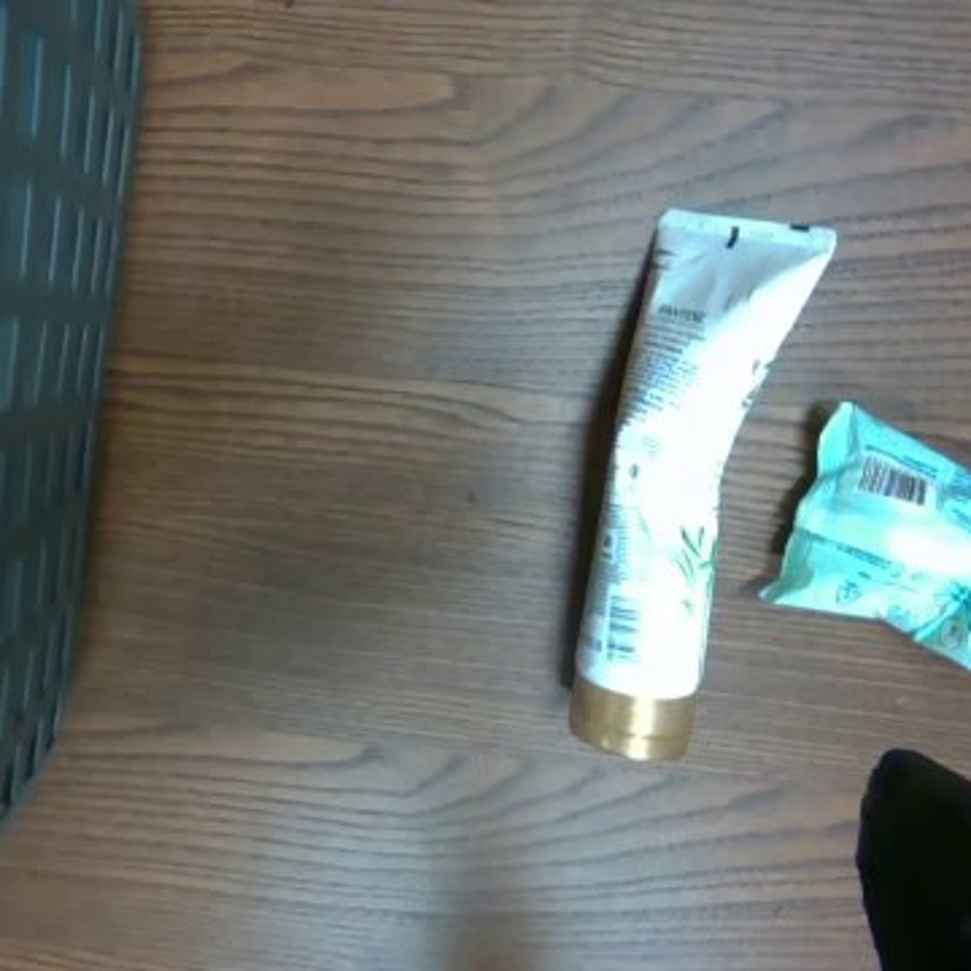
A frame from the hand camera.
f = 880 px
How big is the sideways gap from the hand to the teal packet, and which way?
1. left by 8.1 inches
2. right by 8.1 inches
2
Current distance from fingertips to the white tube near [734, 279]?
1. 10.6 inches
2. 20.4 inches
1
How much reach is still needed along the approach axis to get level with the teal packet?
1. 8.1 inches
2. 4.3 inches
1
